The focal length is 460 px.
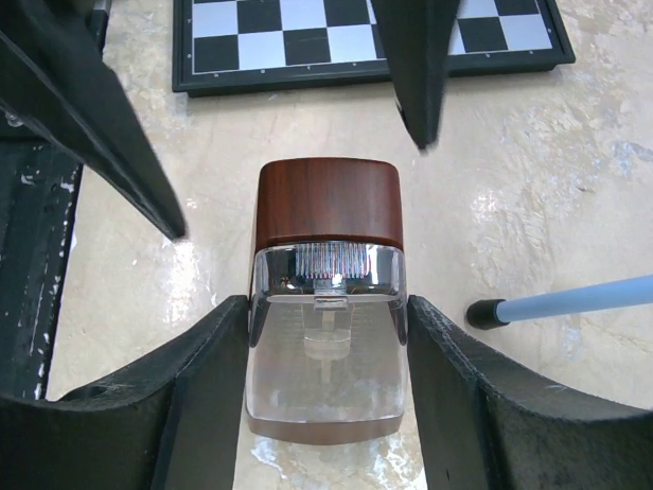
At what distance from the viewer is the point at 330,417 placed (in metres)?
0.157

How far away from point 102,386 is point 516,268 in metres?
0.301

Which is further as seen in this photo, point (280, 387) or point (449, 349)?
point (280, 387)

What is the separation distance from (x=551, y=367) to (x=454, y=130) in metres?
0.188

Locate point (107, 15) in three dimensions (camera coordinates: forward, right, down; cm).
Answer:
(39.8, -18.9, -19.8)

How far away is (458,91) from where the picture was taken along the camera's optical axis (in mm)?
375

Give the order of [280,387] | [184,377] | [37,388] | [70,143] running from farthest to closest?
1. [37,388]
2. [280,387]
3. [70,143]
4. [184,377]

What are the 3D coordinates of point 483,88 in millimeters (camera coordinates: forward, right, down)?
(376, 129, -128)

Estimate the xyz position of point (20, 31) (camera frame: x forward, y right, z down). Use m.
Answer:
(0.096, -0.063, -0.044)

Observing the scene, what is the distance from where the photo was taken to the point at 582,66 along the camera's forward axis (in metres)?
0.385

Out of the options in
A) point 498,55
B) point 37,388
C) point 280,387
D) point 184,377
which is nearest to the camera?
point 184,377

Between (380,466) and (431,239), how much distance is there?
155mm

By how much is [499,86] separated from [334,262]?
0.329 metres

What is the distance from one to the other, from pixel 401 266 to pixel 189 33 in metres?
0.329

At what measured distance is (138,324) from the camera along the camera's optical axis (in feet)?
1.012

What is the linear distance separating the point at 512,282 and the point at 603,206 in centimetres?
9.8

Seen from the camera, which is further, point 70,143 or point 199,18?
point 199,18

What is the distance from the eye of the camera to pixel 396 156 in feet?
1.163

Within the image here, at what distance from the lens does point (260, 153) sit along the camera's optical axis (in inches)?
13.95

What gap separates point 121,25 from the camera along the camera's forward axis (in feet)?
1.299

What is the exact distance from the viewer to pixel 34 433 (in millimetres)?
44

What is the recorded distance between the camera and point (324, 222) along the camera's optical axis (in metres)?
0.117

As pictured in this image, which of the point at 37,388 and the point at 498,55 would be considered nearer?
the point at 37,388
